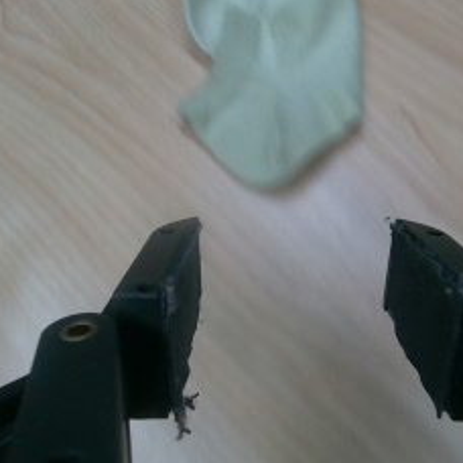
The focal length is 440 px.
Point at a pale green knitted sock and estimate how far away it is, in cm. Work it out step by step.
Position in the image: (275, 108)
Edge pixels: (202, 89), (360, 89)
Apparent size = 360 - 202 = 158 px
Actual size ≈ 7.4 cm
Distance = focal length * actual size / apparent size = 440 * 7.4 / 158 = 20.6 cm
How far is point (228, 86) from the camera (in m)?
0.209
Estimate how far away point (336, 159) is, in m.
0.201
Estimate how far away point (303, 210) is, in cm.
19.3
